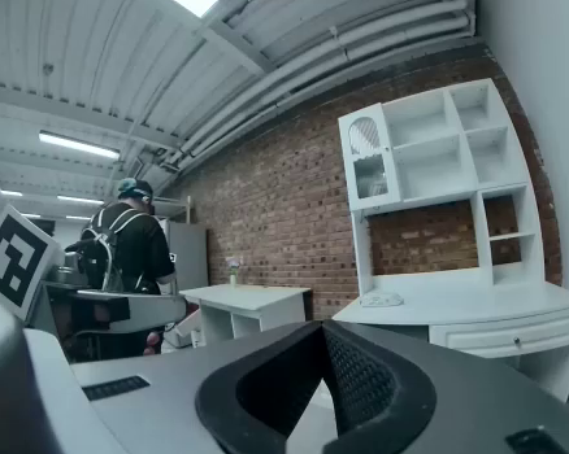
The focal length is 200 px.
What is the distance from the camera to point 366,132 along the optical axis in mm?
1038

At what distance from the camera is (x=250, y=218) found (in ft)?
6.886

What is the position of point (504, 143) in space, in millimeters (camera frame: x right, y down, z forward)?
(1161, -469, 596)

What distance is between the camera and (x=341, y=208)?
4.774ft

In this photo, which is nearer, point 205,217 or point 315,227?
point 315,227

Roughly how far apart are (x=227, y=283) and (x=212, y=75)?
2274 millimetres

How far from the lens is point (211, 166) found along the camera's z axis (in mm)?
2710

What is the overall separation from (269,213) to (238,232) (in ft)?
1.656

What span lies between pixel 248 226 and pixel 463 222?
1.895 m

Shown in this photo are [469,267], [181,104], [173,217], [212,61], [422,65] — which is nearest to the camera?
[469,267]

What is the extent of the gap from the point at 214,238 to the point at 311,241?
4.645 ft

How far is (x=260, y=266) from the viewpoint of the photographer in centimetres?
196.8

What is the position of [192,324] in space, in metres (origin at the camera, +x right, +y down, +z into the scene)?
(-0.834, 0.852, 1.633)

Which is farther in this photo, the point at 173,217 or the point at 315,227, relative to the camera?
the point at 173,217

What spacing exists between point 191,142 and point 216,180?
580 mm

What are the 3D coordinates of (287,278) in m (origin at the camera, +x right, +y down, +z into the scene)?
(0.021, 0.459, 1.745)

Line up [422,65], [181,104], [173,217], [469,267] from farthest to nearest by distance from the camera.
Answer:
[173,217] > [181,104] > [422,65] > [469,267]

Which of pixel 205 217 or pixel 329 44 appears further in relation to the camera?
pixel 205 217

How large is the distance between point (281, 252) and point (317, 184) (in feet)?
2.267

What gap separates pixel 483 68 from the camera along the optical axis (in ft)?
2.377

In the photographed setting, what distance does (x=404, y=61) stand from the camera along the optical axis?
1.133 metres

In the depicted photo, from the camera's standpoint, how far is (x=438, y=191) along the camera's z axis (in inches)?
37.35

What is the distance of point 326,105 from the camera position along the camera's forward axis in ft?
5.206
